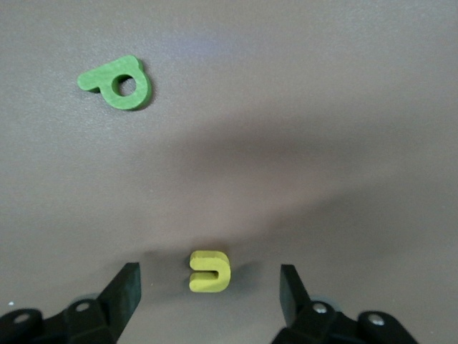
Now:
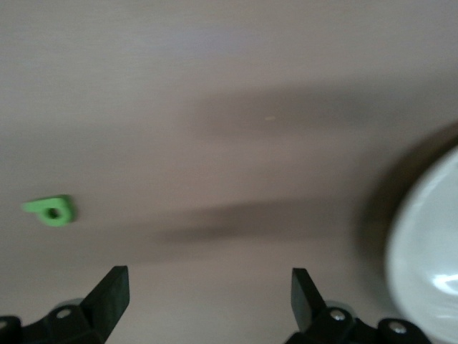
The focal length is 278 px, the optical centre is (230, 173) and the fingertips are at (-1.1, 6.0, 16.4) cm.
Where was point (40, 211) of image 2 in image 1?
[105, 84]
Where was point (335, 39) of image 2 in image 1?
out of view
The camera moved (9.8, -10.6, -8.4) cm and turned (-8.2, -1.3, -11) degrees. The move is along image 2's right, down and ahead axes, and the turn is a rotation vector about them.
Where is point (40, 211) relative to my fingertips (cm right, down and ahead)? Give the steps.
Match in image 1: (105, 84)
Lens distortion: small
With the camera's turn undone = (105, 84) rotated by (8.2, 1.3, 11) degrees = (129, 15)
Disparity in y = 15 - 211 = -196 px
Pixels from centre = 15 - 173 = -158 px
Depth = (focal length * move down - pixels from centre * move ahead) / disparity = (278 * (-10.6) - (-158) * (-8.4)) / (-196) = (-2946.8 - 1327.2) / (-196) = -4274 / (-196) = 21.8 cm
Right of the camera: about -15.1 cm
Down from the camera: about 3.0 cm
Offset = (right, down, depth) - fingertips = (-15.1, 3.0, 21.8) - (-1.1, 6.0, 16.4) = (-14.0, -3.0, 5.4) cm
If I closed now, would that point be between the fingertips? no
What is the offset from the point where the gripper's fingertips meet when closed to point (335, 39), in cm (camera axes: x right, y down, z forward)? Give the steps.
Match in image 1: out of view, so can't triangulate
Depth: about 17.6 cm
Right of the camera = (x - centre x) * depth / focal length = (335 - 230) * 17.6 / 278 = 6.6 cm
Down from the camera = (y - centre y) * depth / focal length = (39 - 173) * 17.6 / 278 = -8.5 cm
Offset = (right, down, depth) - fingertips = (6.6, -8.5, 17.6) - (-1.1, 6.0, 16.4) = (7.7, -14.5, 1.2) cm
If I closed now, would that point be between the fingertips? no
